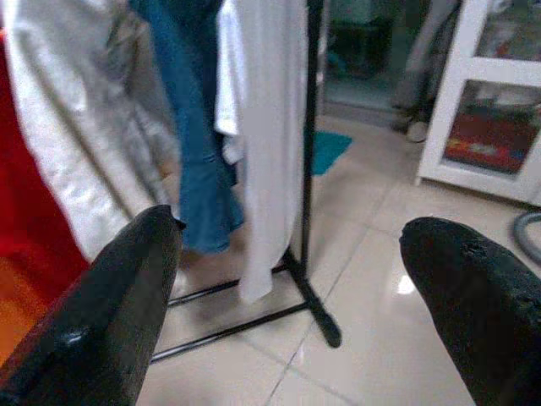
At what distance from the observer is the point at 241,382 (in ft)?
2.491

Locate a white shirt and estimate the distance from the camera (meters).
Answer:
(266, 127), 0.528 meters

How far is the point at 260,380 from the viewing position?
2.496 feet

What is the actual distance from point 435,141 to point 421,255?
1.215 m

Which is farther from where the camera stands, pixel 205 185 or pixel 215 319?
pixel 215 319

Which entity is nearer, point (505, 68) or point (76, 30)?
point (76, 30)

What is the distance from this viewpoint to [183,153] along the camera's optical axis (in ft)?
1.406

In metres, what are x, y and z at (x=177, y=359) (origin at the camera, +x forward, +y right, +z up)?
(0.806, -0.225, -0.381)

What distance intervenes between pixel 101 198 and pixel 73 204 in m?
0.029

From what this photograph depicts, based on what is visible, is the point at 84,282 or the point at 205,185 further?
the point at 205,185

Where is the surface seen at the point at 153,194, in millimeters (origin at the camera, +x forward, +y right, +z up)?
(476, -165, 6)

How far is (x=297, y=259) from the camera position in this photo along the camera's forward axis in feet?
3.208

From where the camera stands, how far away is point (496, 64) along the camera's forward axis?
96.1cm

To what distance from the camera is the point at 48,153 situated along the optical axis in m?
0.362

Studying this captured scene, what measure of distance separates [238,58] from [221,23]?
4.4 centimetres

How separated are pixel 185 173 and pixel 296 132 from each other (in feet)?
0.904

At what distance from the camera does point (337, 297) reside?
92.0cm

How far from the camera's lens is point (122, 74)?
0.470 m
